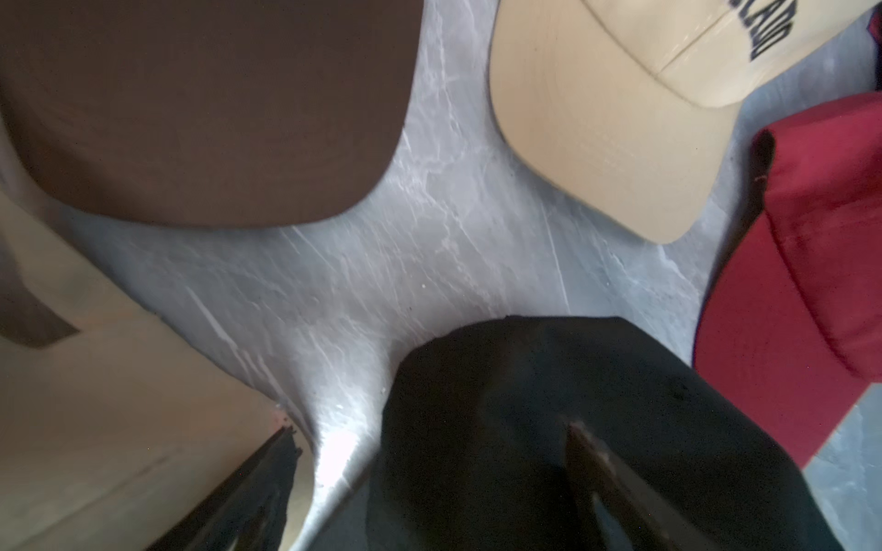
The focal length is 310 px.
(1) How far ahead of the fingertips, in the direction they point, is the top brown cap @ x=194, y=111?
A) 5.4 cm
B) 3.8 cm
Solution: A) 5.4 cm
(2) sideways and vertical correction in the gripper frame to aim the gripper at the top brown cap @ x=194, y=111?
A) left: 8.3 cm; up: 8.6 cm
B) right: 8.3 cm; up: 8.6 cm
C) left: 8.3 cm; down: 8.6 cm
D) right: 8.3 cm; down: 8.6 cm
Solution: A) left: 8.3 cm; up: 8.6 cm
